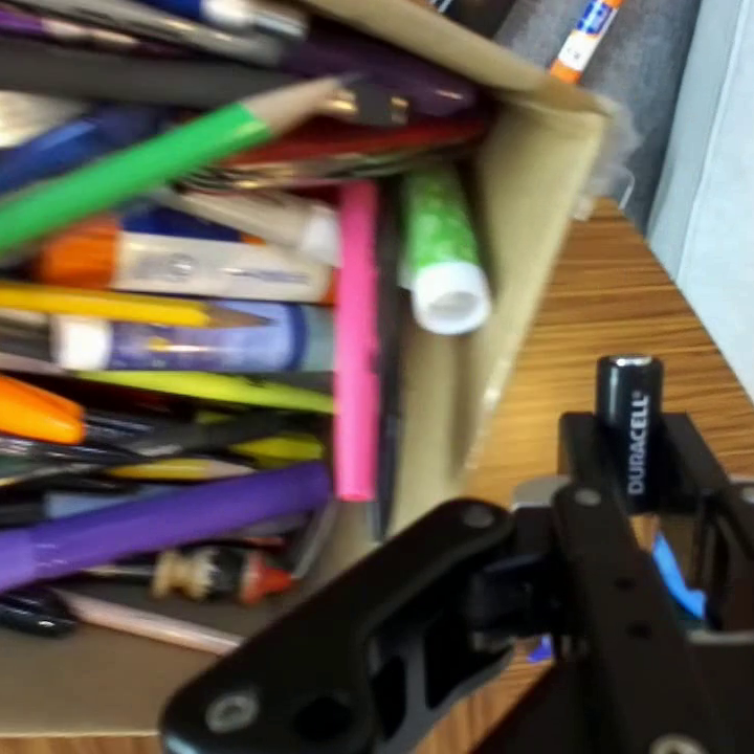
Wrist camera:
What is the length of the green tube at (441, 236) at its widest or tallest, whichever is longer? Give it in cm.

approx. 5.2 centimeters

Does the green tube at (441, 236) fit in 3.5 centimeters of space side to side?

yes

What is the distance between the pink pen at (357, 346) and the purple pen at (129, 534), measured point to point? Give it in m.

approx. 0.090 meters

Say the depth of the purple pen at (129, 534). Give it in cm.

approx. 22.6 centimeters

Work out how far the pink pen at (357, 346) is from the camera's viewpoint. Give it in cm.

approx. 20.9 centimeters

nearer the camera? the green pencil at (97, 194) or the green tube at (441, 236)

the green pencil

